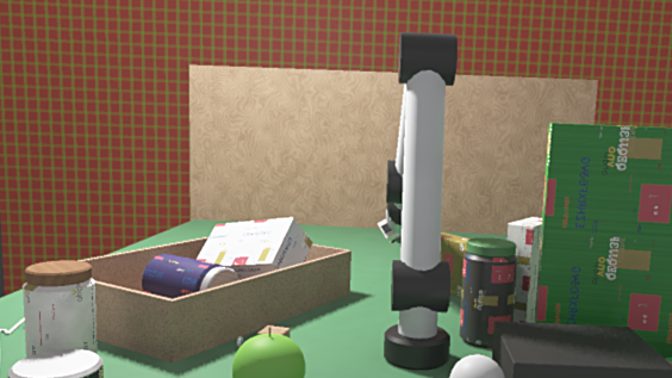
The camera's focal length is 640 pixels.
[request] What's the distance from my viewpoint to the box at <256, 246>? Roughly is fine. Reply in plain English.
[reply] About 100 centimetres from the camera.
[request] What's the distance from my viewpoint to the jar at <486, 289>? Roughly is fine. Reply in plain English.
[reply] About 80 centimetres from the camera.
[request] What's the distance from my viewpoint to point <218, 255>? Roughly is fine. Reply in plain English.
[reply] About 103 centimetres from the camera.
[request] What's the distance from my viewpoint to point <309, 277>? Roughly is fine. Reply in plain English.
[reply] About 97 centimetres from the camera.
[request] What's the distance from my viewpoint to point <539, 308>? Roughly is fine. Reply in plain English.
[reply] About 79 centimetres from the camera.
